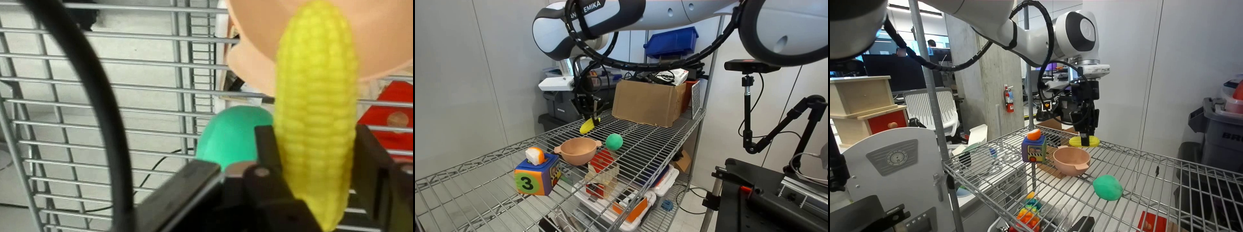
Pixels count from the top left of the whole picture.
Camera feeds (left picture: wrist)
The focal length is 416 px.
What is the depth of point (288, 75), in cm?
15.2
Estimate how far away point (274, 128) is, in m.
0.16
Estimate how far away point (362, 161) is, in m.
0.15
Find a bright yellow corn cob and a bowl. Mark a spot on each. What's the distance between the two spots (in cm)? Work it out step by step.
Bright yellow corn cob: at (316, 106), depth: about 14.8 cm
Bowl: at (390, 3), depth: about 24.3 cm
Difference across the image: about 8.6 cm
Depth difference = 24.3 - 14.8 = 9.5 cm
Total distance = sqrt(difference across the image^2 + depth difference^2) = sqrt(8.6^2 + 9.5^2) = 12.8 cm
